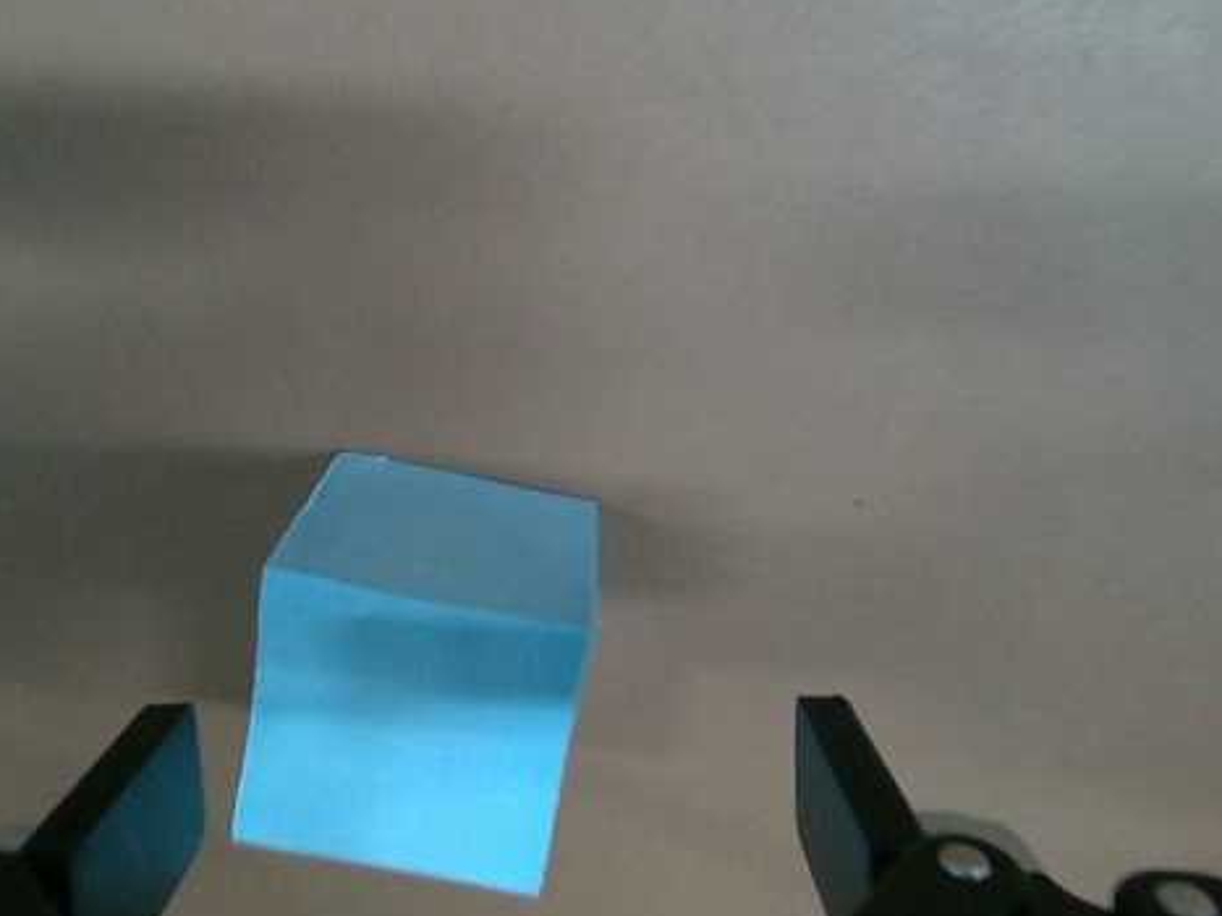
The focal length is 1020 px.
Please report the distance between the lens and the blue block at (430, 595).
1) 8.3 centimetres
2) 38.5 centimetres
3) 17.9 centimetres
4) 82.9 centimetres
3

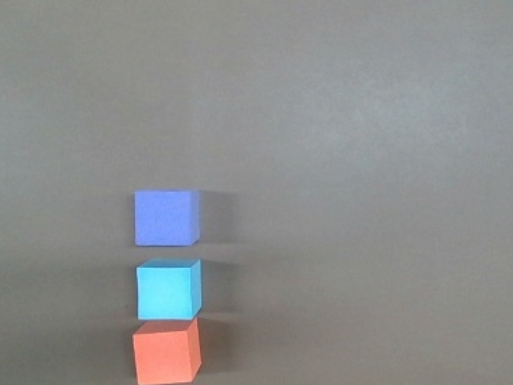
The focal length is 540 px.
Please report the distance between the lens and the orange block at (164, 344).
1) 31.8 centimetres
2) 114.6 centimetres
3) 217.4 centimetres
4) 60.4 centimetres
4

